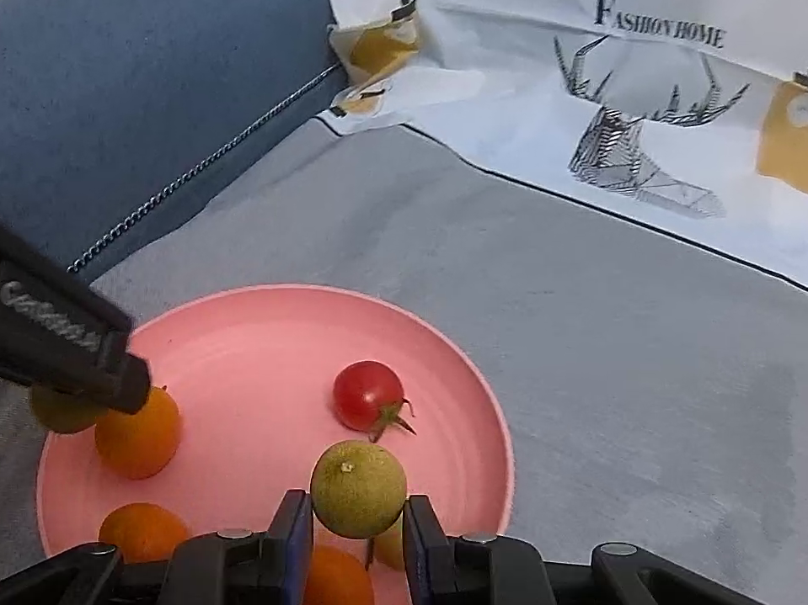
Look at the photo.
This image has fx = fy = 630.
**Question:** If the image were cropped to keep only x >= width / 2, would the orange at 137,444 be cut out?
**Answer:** Yes.

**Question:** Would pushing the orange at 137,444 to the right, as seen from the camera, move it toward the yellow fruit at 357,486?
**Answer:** Yes.

